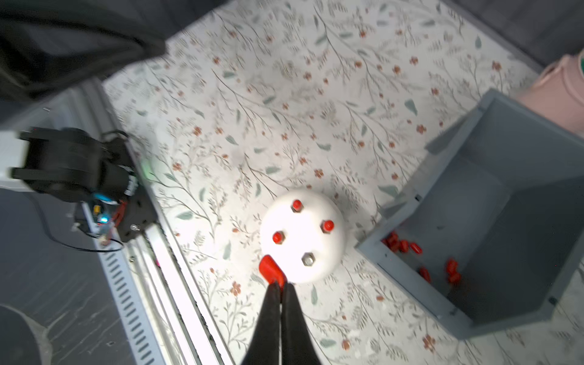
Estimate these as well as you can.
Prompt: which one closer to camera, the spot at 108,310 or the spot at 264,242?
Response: the spot at 264,242

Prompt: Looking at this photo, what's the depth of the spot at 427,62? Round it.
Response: around 16 inches

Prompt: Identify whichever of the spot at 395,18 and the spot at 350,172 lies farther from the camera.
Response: the spot at 395,18

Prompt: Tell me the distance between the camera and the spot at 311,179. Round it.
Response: around 14 inches

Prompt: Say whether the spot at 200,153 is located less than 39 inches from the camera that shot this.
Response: yes

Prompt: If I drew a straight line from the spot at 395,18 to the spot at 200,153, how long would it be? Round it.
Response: around 19 inches

